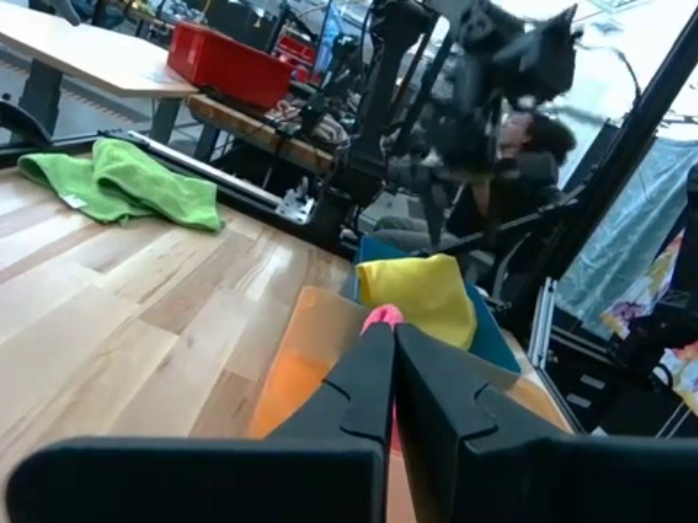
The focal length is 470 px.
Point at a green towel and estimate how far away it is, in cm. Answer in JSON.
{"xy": [115, 186], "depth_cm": 56.0}
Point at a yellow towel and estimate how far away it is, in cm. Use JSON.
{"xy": [416, 284], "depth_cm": 53.5}
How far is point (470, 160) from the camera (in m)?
0.51
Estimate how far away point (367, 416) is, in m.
0.06
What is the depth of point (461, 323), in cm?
55.1
